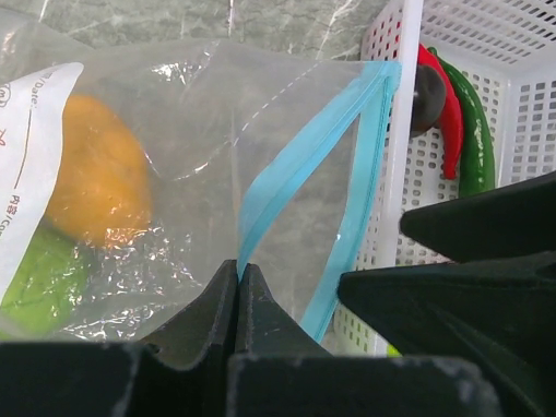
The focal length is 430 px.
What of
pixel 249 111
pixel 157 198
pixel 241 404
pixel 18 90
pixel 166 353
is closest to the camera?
pixel 241 404

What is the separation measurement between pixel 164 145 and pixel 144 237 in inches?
2.69

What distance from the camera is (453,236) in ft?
0.70

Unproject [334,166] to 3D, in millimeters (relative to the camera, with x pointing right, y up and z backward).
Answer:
(49, 36, -376)

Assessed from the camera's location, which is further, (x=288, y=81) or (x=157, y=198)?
(x=288, y=81)

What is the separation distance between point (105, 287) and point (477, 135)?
350 millimetres

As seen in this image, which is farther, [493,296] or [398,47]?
[398,47]

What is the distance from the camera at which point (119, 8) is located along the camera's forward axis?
0.961 feet

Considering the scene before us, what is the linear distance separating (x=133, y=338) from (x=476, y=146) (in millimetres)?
344

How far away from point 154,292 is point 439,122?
0.968ft

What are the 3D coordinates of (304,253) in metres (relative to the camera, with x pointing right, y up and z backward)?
(0.022, -0.039, -0.366)

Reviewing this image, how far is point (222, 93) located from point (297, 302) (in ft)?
0.60

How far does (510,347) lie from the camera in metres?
0.13

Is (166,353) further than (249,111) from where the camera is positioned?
No

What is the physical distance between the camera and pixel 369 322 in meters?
0.17

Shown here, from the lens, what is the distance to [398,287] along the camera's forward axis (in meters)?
0.15

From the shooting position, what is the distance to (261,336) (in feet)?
0.27

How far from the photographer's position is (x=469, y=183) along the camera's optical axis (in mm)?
410

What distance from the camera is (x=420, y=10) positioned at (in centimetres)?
27.6

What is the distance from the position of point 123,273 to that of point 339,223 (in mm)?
185

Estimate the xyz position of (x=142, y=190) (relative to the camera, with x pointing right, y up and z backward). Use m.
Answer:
(-0.097, 0.013, -0.304)

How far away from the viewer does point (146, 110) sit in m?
0.30

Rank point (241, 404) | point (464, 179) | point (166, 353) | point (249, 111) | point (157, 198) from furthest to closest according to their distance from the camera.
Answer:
point (464, 179)
point (249, 111)
point (157, 198)
point (166, 353)
point (241, 404)
